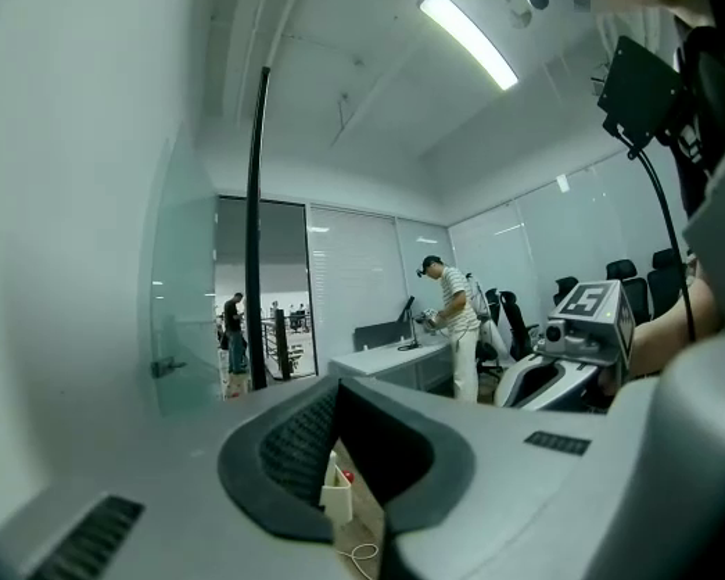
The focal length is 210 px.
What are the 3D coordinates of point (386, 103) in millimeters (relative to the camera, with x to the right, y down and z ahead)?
(341, -2218, 1955)

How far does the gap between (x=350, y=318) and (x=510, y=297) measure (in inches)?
76.61

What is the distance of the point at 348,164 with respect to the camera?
2322 millimetres

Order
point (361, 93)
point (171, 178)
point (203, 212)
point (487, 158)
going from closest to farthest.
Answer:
1. point (171, 178)
2. point (203, 212)
3. point (361, 93)
4. point (487, 158)

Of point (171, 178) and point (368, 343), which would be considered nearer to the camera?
point (171, 178)

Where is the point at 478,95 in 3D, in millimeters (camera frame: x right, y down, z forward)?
(1583, -2429, 1867)

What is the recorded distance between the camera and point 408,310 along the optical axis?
2.568m

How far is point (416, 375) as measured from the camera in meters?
2.447

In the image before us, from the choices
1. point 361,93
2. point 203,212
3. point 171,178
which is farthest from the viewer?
point 361,93

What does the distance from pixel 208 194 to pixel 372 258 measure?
1773 mm

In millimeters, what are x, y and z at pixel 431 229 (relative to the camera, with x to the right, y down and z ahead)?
(1075, -909, 3074)

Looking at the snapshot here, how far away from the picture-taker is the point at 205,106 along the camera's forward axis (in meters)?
1.256

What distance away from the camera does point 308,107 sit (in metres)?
1.785

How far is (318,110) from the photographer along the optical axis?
1.860m

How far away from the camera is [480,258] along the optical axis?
3.014m

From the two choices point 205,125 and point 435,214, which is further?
point 435,214

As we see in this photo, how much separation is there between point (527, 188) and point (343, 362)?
10.289 feet

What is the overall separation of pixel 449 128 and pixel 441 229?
5.158 feet

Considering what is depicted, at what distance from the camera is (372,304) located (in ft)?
7.633

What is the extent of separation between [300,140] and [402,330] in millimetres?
2542

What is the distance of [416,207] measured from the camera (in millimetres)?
2913

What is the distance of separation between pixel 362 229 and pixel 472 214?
184.9 centimetres

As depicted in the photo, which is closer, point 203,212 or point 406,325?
point 203,212
